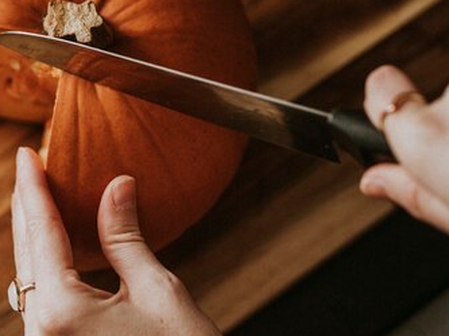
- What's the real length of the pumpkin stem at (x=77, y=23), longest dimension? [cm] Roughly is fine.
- ~4cm
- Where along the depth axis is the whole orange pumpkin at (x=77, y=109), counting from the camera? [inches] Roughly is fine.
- ~29in
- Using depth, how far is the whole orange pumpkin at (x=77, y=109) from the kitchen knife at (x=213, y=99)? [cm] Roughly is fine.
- ~8cm
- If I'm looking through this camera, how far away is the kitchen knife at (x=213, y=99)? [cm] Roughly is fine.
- ~71cm
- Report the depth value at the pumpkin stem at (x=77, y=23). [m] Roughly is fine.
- ~0.71m
